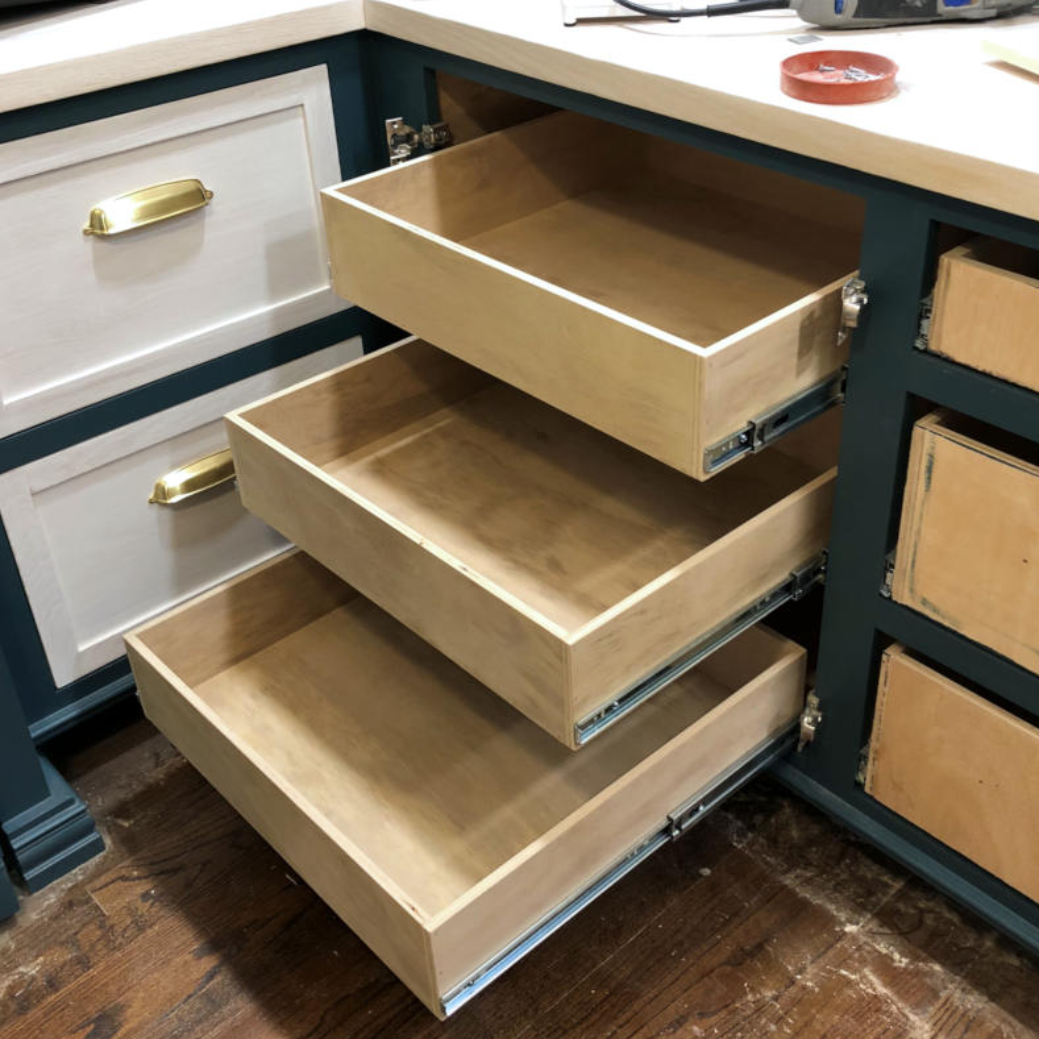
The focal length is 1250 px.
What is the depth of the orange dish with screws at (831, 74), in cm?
100.3
